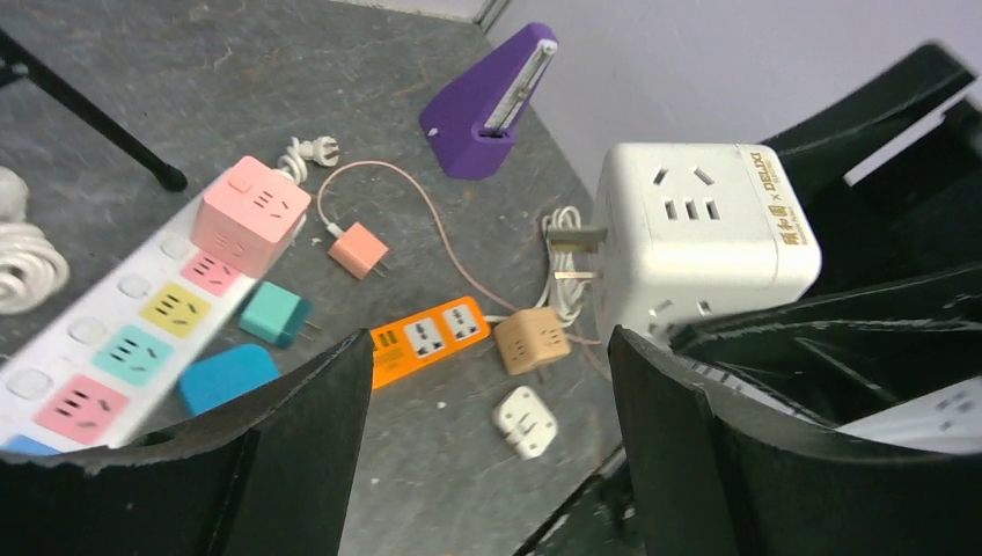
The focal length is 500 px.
1. What's the sideways direction that gets the gripper clear of the white power strip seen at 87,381?
right
2. The white power strip is where the pink cube seen at 254,205 has to end up. Which way does it move, left or right?
left
3. Toward the pink cube seen at 254,205 in the image: is the white power strip moved up or down?
up
